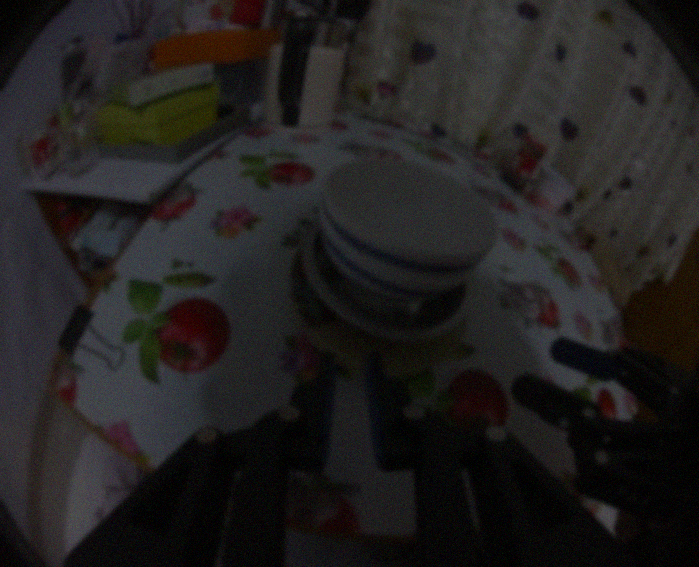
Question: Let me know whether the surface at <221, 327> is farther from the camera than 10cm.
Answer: Yes.

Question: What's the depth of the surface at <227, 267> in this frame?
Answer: Roughly 23.1cm.

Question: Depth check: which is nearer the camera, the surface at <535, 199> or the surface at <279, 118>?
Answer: The surface at <279, 118>.

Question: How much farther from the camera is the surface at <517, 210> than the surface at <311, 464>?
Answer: Roughly 37.4cm.

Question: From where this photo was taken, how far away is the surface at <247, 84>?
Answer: Roughly 46.0cm.

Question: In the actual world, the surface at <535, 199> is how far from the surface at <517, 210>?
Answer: Roughly 15.9cm.

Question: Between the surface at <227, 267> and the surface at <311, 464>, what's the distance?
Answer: Roughly 20.7cm.

